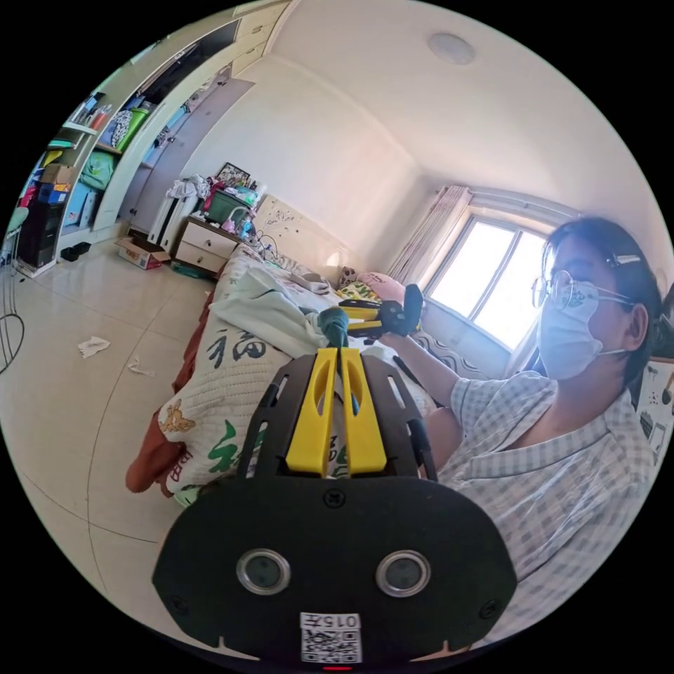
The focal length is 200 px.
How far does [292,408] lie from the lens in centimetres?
8.0

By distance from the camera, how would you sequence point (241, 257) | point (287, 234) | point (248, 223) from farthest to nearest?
point (287, 234), point (248, 223), point (241, 257)

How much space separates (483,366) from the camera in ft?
5.726

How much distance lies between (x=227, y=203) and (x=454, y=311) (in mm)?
2899

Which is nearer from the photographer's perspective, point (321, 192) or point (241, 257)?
point (241, 257)

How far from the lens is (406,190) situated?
260.5 centimetres

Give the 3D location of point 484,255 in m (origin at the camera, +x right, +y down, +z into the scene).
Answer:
(2.051, -1.241, 2.211)

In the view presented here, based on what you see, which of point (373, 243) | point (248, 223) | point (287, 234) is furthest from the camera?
point (373, 243)

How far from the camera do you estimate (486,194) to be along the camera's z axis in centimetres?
202.4

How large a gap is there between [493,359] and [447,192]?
2.848m

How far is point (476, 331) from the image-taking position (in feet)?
6.371

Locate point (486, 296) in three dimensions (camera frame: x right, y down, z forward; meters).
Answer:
(1.855, -0.589, 2.069)

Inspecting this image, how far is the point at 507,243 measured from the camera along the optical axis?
199.8 centimetres

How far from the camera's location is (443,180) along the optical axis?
96.58 inches

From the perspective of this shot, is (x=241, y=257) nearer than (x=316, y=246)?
Yes

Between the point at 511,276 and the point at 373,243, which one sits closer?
the point at 511,276

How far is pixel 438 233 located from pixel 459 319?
1.405m

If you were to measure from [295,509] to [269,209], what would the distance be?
272.7 centimetres

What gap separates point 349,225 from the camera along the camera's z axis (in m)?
2.619

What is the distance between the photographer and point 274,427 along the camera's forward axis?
0.235 feet

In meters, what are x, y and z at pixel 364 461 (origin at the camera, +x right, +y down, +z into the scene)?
(0.008, 0.041, 0.061)

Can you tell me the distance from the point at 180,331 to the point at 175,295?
1.596 ft

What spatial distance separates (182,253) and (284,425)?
2.210m
